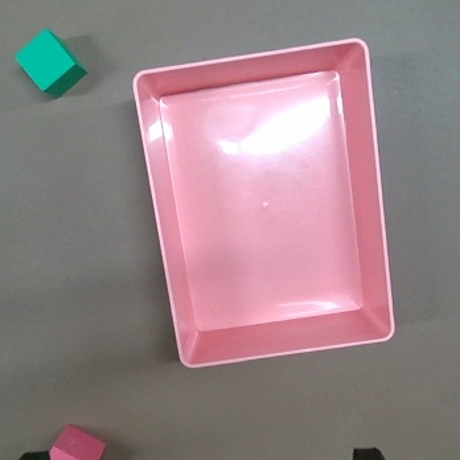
From where the picture was taken, the pink plastic tray @ (258, 142) is about 62.0 centimetres away.
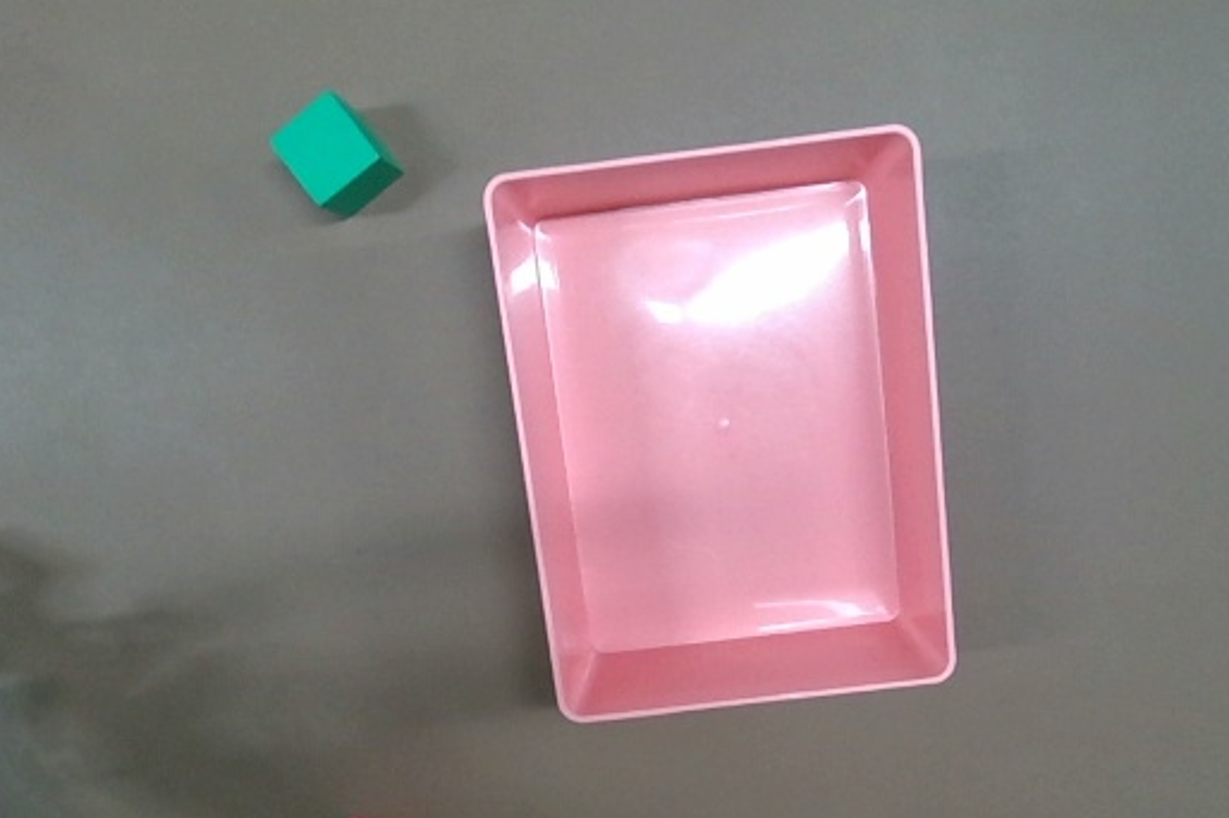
From where the picture was taken, the pink plastic tray @ (713, 309) is about 61.0 centimetres away.
